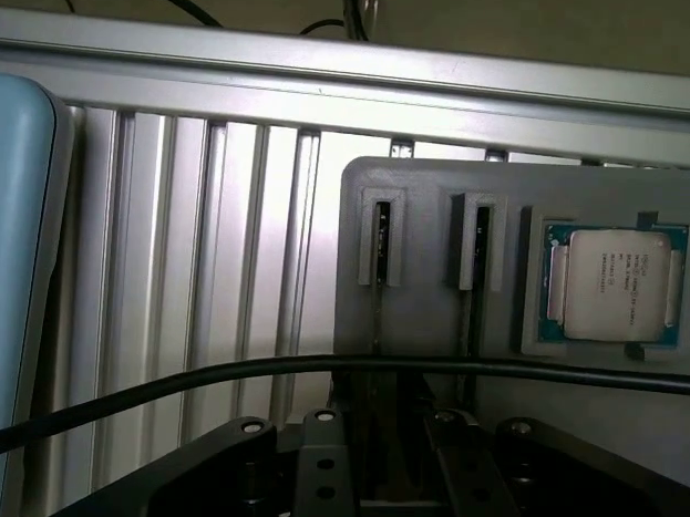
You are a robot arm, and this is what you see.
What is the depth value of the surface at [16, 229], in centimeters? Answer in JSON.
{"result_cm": 15.1}

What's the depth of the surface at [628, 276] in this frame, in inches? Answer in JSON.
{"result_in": 6.4}

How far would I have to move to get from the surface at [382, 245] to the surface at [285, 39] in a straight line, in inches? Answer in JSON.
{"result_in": 3.8}

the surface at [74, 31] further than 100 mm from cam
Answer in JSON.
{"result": true}

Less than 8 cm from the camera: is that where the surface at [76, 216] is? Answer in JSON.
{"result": false}

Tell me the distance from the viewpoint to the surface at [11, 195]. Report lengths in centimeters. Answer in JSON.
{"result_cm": 15.0}

